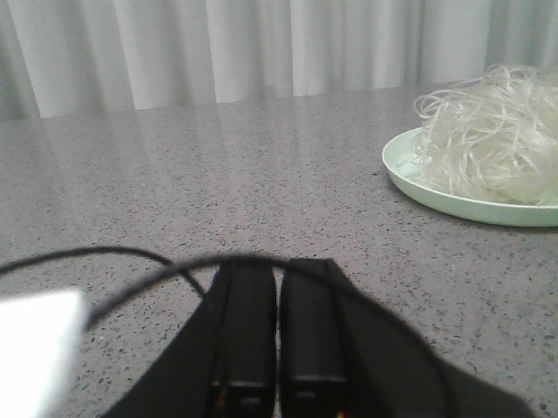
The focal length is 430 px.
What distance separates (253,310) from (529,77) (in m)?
0.304

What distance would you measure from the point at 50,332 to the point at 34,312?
0.050 feet

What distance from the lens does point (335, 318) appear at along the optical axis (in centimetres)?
9.0

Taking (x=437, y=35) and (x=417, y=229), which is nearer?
(x=417, y=229)

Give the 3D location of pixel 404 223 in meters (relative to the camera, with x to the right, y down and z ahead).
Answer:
(0.086, 0.023, 0.297)

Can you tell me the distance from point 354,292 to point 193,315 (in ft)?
0.112

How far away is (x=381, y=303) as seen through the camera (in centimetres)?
22.3

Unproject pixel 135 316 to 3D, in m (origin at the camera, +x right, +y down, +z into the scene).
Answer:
(-0.077, 0.068, 0.231)

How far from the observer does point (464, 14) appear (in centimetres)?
65.1

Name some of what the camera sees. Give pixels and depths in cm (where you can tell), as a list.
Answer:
- black cable (105, 250)
- plate (453, 201): 28.5 cm
- vermicelli (492, 130): 28.3 cm

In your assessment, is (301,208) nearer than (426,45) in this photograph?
Yes

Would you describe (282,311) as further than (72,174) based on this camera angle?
No

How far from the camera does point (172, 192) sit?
0.380 meters

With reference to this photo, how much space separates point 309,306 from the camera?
9.4cm

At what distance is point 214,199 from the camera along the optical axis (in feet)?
1.173

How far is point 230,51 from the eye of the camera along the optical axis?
659 mm

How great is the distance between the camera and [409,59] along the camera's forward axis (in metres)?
0.687

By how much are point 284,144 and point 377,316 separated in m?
0.400
